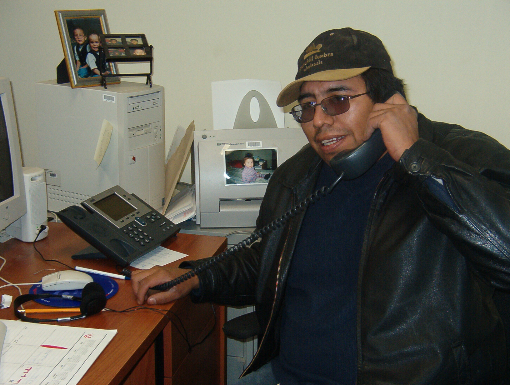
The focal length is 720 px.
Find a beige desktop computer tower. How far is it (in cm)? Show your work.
Pixel: (83, 136)
Edge pixels: (37, 132), (163, 149)
Span in the image = √((163 − 37)² + (149 − 132)²) = 127 px
Actual span ≈ 34.1 cm
Distance from the camera = focal length × actual span / span in the image = 720 × 34.1 / 127 = 193.3 cm
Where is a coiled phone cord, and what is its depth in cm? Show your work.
Pixel: (253, 236)
Edge pixels: (152, 288), (343, 172)
Span in the image = √((343 − 152)² + (288 − 172)²) = 223 px
Actual span ≈ 48.7 cm
Distance from the camera = focal length × actual span / span in the image = 720 × 48.7 / 223 = 157.2 cm
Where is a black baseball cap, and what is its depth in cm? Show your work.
Pixel: (336, 59)
Edge pixels: (276, 99), (381, 41)
Span in the image = √((381 − 276)² + (99 − 41)²) = 120 px
Actual span ≈ 25.4 cm
Distance from the camera = focal length × actual span / span in the image = 720 × 25.4 / 120 = 152.4 cm
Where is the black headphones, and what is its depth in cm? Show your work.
Pixel: (86, 305)
Edge pixels: (15, 310), (105, 298)
Span in the image = √((105 − 15)² + (310 − 298)²) = 91 px
Actual span ≈ 17.8 cm
Distance from the camera = focal length × actual span / span in the image = 720 × 17.8 / 91 = 140.8 cm
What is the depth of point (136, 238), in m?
1.65
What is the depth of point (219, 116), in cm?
210.7
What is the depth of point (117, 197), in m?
1.72
